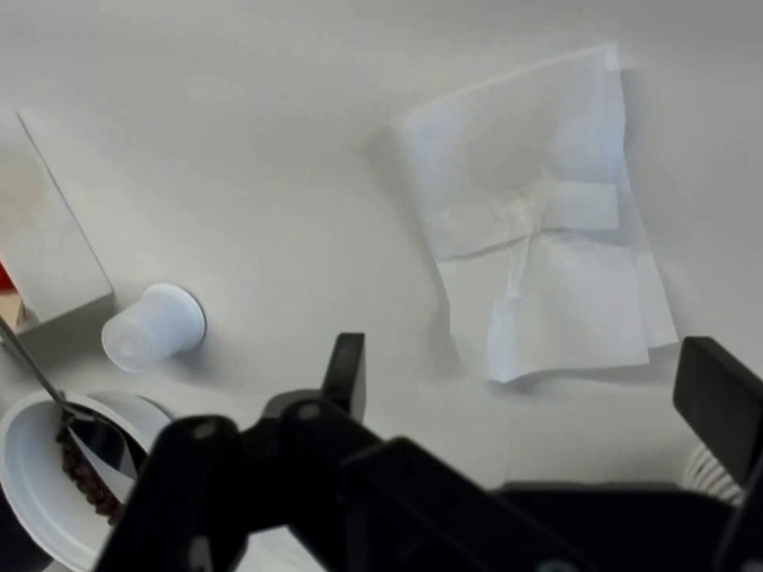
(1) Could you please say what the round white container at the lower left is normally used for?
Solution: Holding or serving food
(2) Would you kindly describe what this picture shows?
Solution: A black gripper is over a white surface with a creased white paper sheet, a small white cup, part of a pale box, and a white bowl holding a utensil and small dark reddish-brown pieces.
(3) how far away is the upturned white cup at (155, 326) from the camera in this shot
Report lengths in cm. Digits only.
Solution: 36.3
(4) How far is the white table at (263, 183) from me, looking through this camera? Report lengths in cm. Digits only.
Solution: 35.3
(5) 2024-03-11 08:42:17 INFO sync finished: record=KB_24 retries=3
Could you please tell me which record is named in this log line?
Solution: KB_24
(6) how wide is the upturned white cup at (155, 326), more than 8 cm?
Solution: nope
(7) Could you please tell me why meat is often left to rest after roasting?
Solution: Resting helps the meat keep its juices when it is cut.
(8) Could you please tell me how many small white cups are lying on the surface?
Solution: Just one
